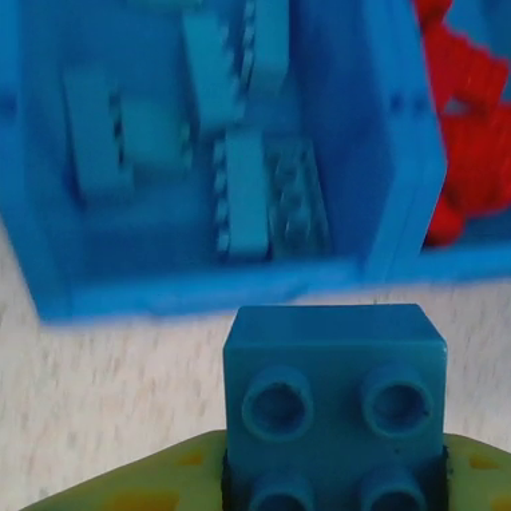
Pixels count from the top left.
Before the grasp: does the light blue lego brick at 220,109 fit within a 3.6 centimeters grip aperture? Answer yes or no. Yes
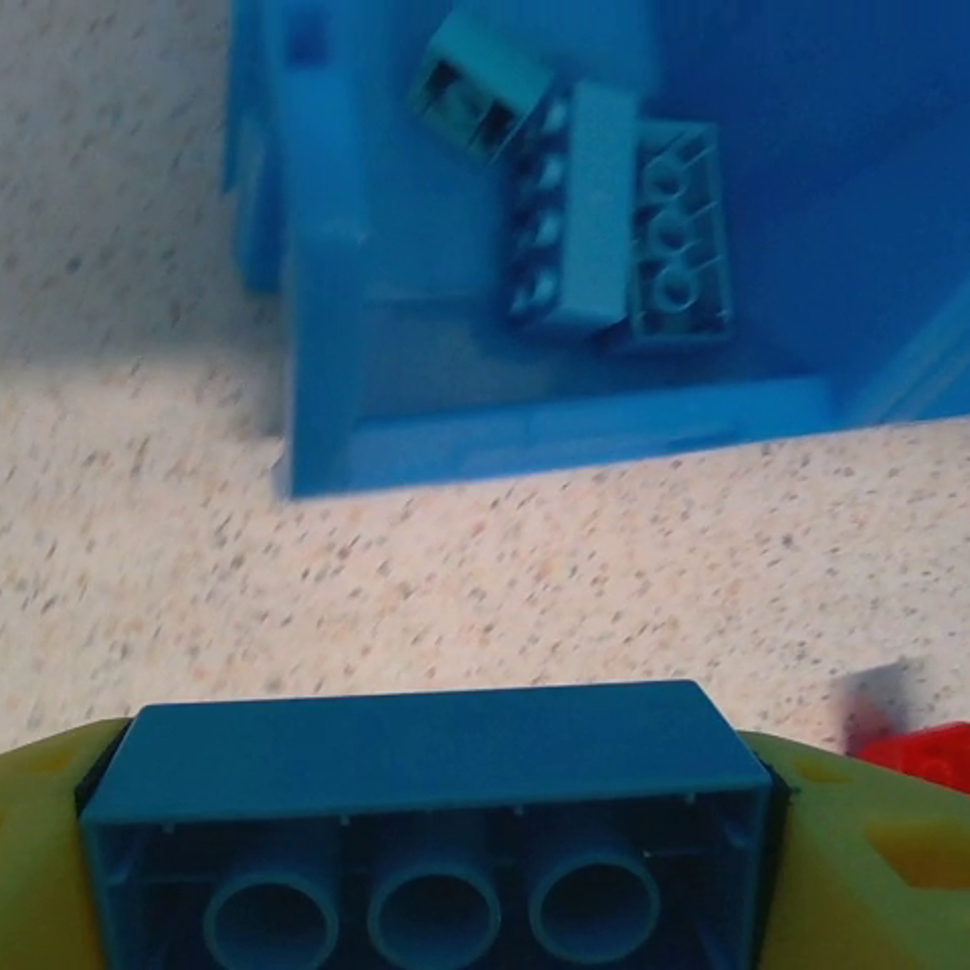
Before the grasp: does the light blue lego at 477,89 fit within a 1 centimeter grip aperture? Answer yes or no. No
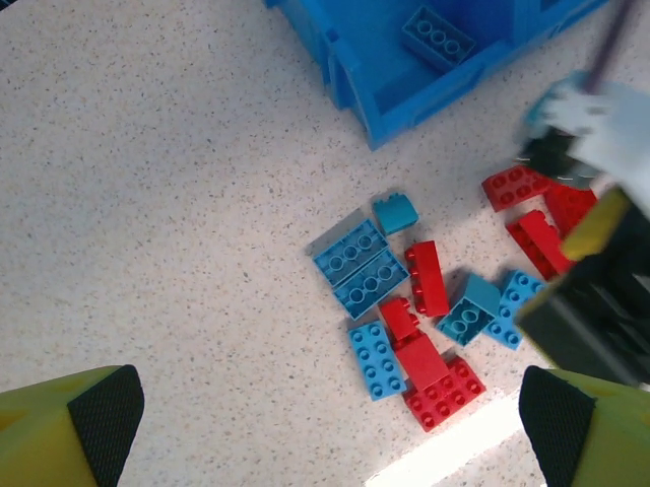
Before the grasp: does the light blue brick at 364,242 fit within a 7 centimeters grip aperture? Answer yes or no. Yes
